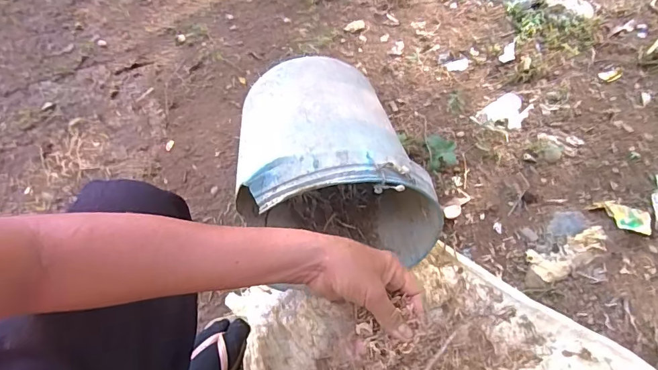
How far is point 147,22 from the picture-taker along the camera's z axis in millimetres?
1352

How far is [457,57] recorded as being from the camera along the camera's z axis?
3.445ft

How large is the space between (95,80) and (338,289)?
1151 millimetres

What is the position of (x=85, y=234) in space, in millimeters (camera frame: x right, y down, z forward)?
(-177, 36, 317)

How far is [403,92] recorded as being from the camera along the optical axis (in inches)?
40.43

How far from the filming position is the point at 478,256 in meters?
0.760

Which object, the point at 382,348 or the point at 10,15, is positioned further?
the point at 10,15

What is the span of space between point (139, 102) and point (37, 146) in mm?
272

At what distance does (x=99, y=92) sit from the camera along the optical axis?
120.6cm

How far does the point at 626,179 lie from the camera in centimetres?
79.4

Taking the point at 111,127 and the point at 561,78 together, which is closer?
the point at 561,78

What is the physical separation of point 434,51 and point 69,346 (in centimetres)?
97.9

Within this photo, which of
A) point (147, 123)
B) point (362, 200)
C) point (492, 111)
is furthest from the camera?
point (147, 123)

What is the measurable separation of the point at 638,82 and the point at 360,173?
2.367 feet

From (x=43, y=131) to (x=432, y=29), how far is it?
1054 millimetres

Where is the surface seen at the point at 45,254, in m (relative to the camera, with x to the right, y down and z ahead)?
(-0.196, 0.048, 0.300)

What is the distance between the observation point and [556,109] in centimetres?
90.3

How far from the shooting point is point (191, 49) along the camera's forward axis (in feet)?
4.050

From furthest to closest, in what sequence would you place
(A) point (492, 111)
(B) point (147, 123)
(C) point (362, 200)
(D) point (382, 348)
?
(B) point (147, 123), (A) point (492, 111), (C) point (362, 200), (D) point (382, 348)

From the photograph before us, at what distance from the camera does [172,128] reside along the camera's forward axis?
1.063m

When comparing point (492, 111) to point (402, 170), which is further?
point (492, 111)

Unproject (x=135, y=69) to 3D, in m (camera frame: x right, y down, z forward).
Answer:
(-0.543, -0.324, 1.218)

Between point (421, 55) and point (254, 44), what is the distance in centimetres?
48.3
